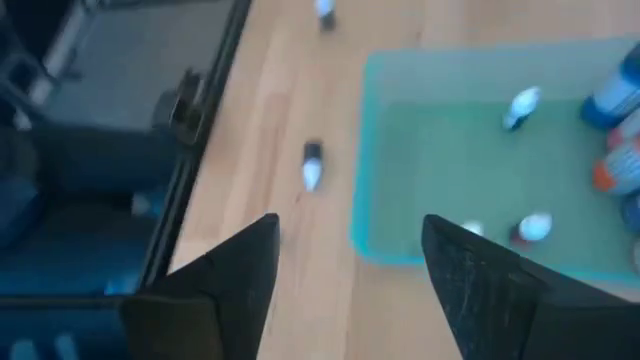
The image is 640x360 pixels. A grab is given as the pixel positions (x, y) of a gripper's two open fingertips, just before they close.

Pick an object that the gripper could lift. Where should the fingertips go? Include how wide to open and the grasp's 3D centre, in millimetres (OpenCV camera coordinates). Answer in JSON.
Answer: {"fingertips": [[295, 169], [333, 168]], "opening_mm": 39, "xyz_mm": [-5, -11, 329]}

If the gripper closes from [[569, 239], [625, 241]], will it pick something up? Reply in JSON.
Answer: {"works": false, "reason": "misses"}

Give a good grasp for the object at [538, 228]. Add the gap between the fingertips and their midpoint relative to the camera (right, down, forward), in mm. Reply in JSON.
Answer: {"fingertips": [[507, 214], [544, 255]], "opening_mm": 39, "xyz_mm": [164, 43, 255]}

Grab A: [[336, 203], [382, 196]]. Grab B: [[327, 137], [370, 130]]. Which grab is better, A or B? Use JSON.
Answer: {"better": "A", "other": "off_balance"}

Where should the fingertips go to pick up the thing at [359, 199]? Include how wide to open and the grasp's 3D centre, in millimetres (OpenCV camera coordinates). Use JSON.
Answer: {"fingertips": [[343, 194], [377, 194]], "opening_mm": 32, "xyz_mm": [39, 14, 308]}

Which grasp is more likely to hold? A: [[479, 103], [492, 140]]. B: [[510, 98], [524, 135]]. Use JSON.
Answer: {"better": "B", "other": "misses"}

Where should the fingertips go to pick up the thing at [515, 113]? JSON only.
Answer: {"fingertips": [[496, 107], [539, 124]]}

